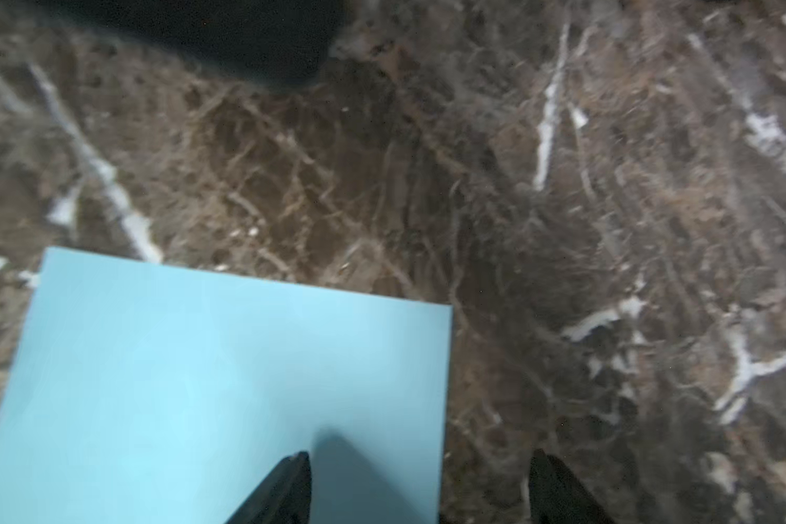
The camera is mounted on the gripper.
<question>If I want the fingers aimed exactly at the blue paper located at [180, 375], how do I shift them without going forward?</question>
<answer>68 mm to the left / 17 mm up.</answer>
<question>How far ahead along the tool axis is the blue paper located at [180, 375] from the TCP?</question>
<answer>15 mm.</answer>
